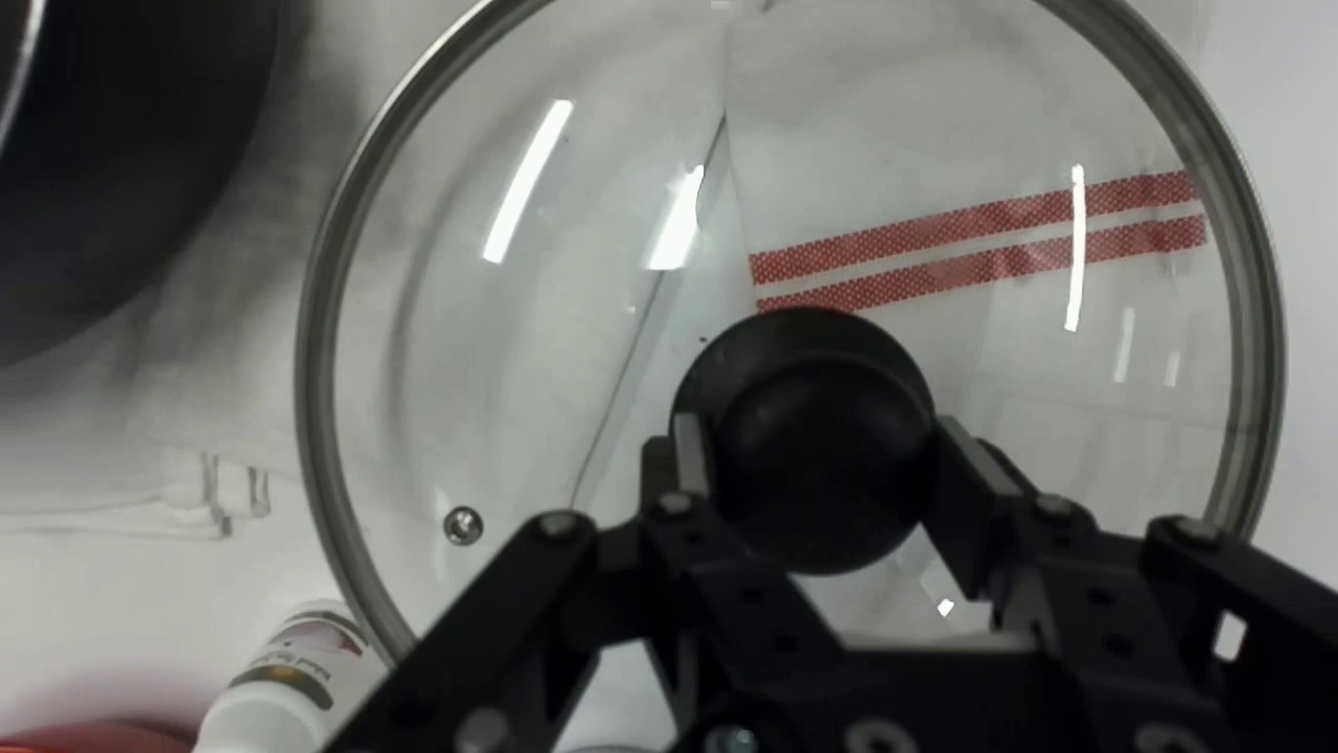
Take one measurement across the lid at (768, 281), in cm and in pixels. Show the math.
Physical size: about 24.3 cm
Edges: (298, 351), (1258, 210)
Apparent size = sqrt((1258 - 298)^2 + (351 - 210)^2) = 970 px
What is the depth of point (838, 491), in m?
0.153
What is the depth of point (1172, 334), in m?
0.251
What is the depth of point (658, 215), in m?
0.240
